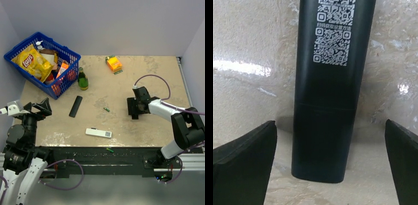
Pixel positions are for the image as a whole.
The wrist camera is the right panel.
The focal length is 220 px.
1. how far to the QR label near (332,46) from the fingertips
Approximately 2 inches
